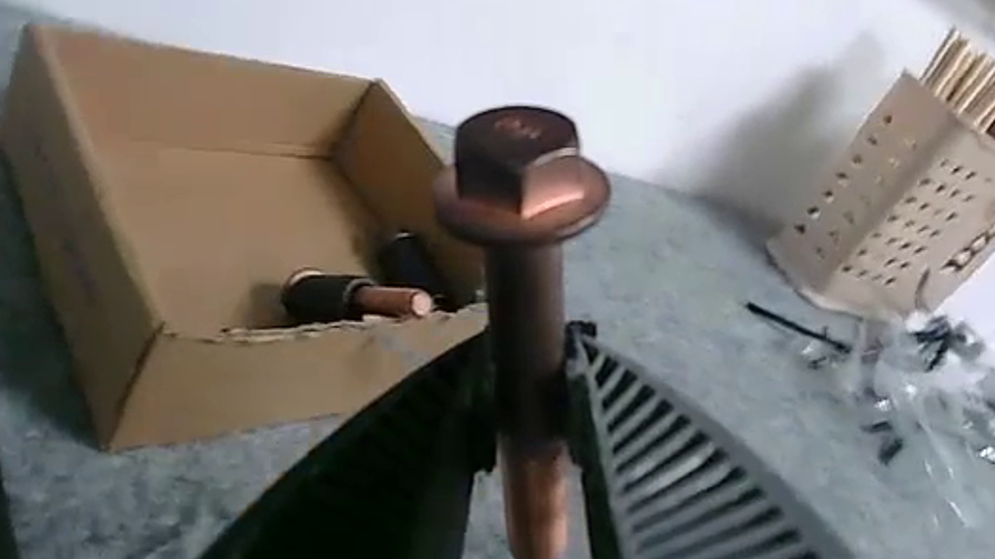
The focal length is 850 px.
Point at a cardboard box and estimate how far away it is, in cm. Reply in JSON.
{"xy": [78, 232], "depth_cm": 25.2}
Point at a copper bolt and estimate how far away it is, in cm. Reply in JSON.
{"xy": [525, 218], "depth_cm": 10.8}
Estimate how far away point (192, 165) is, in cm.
36.0
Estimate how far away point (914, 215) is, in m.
0.562
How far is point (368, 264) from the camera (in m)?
0.367
